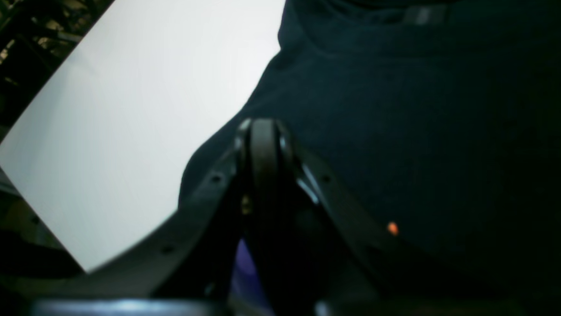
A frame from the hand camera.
Operator: What depth does the camera see the spot at pixel 134,117 at? Report lengths in m. Digits only.
Robot: 0.268
Operator: What depth does the camera see the spot at pixel 354,239 at? Report lengths in m. Digits only.
Robot: 0.061
Operator: What depth does the camera see the spot at pixel 283,159 at? Report lengths in m. Digits only.
Robot: 0.098
Operator: What depth does the camera see the spot at pixel 42,115 at? Report lengths in m. Digits only.
Robot: 0.370
Operator: What depth does the camera see the spot at pixel 424,1 at? Report lengths in m. Digits only.
Robot: 0.189
Operator: What depth does the camera see the spot at pixel 156,238 at? Report lengths in m. Digits only.
Robot: 0.059
